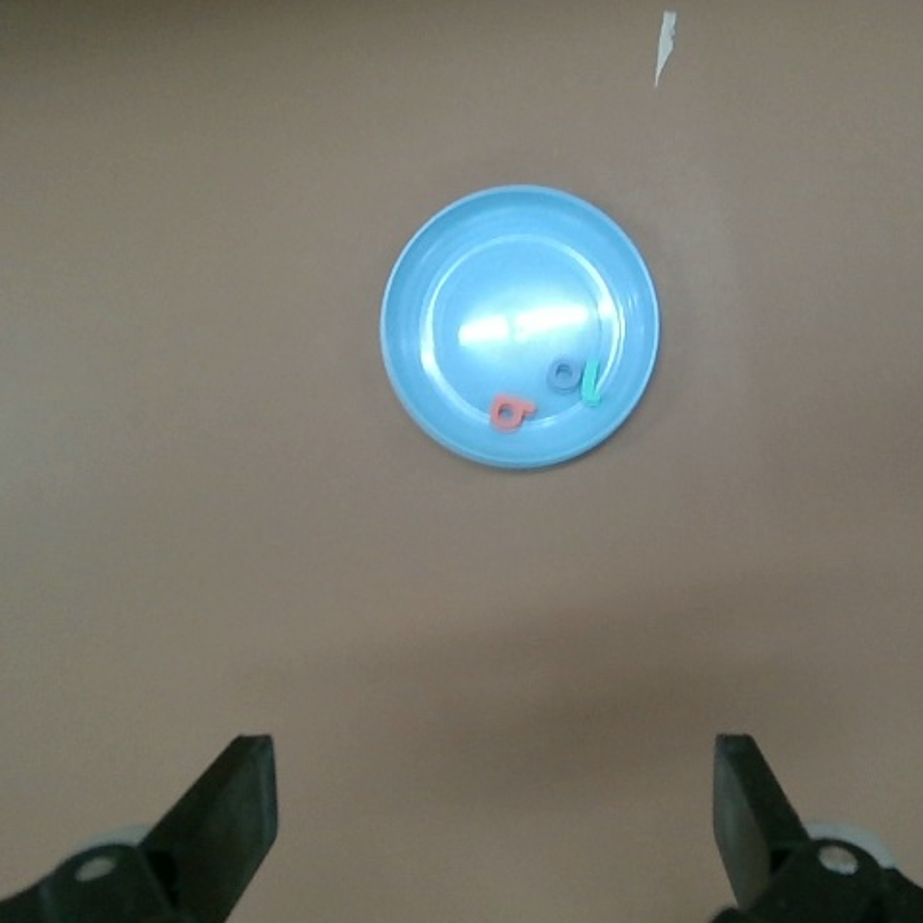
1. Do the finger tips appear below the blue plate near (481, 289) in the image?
yes
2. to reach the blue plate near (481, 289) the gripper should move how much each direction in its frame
3.6 centimeters left; 16.0 centimeters up; 39.5 centimeters forward
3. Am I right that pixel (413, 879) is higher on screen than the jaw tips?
no
